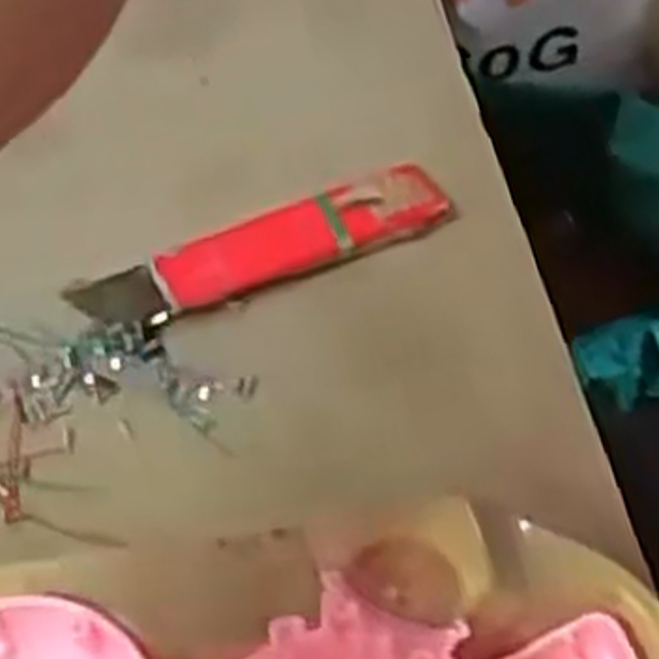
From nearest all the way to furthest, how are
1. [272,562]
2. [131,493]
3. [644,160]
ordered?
[272,562] < [131,493] < [644,160]

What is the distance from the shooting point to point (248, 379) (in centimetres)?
35.4

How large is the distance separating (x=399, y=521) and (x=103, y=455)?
0.104 metres

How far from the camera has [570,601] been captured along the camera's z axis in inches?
10.83

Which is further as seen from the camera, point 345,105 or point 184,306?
point 345,105

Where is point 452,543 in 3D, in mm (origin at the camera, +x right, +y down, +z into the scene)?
(23, 41, 262)

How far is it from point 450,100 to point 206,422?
0.144 m

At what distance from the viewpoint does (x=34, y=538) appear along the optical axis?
328 millimetres

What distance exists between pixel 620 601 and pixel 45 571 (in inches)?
4.52

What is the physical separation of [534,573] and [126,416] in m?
0.123

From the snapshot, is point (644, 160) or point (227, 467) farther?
point (644, 160)

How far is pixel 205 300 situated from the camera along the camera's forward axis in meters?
0.365

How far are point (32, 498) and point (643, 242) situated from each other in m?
0.574

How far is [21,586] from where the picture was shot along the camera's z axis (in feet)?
0.890

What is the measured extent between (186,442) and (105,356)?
34 mm

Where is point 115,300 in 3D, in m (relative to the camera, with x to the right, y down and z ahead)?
(-0.058, -0.008, 0.363)

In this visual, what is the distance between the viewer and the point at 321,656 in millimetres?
257

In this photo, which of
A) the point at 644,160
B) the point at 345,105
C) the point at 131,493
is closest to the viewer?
the point at 131,493

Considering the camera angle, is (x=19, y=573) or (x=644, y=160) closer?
(x=19, y=573)

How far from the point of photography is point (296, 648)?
256mm

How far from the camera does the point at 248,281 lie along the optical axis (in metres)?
0.366

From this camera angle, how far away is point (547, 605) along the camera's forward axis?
0.900ft

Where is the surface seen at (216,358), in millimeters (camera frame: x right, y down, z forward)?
(-30, 8, 360)
